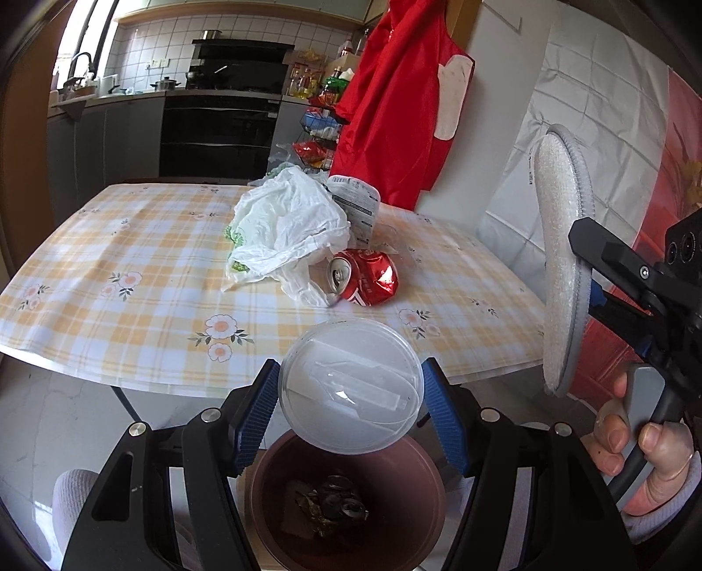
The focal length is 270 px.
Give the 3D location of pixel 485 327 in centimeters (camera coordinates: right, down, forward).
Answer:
(24.7, 6.4, 44.5)

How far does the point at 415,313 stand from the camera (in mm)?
420

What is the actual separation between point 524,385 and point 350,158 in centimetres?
112.6

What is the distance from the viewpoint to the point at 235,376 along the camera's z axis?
0.250 m

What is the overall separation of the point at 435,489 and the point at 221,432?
36.9 cm

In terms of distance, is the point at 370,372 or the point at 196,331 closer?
the point at 370,372

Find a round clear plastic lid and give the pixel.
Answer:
(351,387)

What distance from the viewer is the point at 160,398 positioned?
1.852 ft

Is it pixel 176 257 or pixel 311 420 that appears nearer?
pixel 311 420

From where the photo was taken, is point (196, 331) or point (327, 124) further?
point (327, 124)

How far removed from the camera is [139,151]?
138.6cm

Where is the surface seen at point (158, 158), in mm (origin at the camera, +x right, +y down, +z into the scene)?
(-1474, -1028, 1506)

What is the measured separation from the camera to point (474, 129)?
2.257ft

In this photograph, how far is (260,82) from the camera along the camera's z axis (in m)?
1.694

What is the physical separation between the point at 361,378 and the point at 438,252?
58.1 centimetres

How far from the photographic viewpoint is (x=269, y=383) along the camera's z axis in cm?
10.3

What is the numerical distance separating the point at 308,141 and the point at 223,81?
1049mm

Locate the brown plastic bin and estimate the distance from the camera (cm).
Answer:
(395, 518), 35.2 cm

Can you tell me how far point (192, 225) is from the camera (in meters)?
0.445
